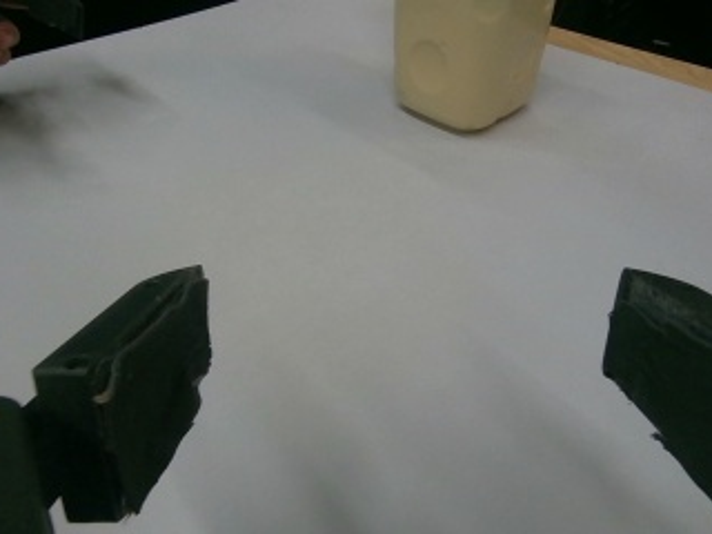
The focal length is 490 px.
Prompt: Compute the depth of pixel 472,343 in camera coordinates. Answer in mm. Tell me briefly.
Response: Close to 208 mm.

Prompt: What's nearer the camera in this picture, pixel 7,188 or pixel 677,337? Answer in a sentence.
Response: The closer one is pixel 677,337.

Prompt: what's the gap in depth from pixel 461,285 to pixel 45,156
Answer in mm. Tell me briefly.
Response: Close to 98 mm.

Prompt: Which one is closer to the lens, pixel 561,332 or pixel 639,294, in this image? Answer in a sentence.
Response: Pixel 639,294 is in front.

